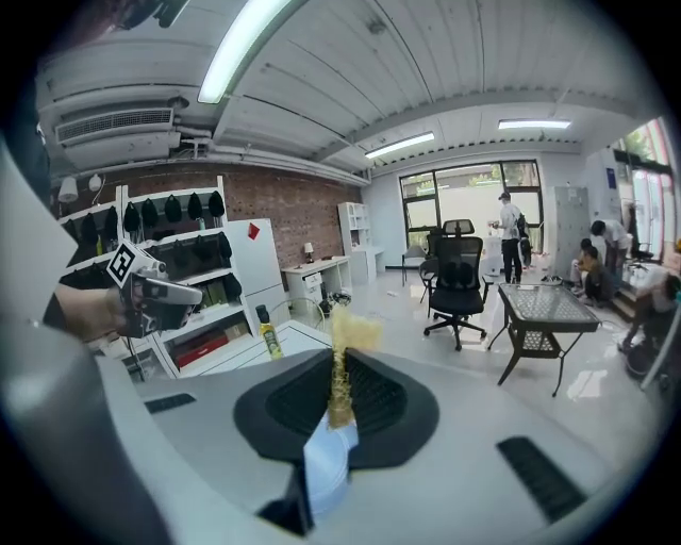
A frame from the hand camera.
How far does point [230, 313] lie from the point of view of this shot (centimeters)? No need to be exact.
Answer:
Around 150 cm.
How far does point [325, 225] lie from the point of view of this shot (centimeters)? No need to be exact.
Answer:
Around 351 cm.
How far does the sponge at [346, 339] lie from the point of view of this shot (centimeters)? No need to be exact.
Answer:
Around 11 cm.
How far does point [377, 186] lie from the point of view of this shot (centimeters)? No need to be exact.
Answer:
Around 421 cm.
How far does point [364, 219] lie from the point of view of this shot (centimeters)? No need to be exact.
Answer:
Around 414 cm.
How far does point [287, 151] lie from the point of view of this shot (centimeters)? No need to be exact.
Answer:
Around 259 cm.
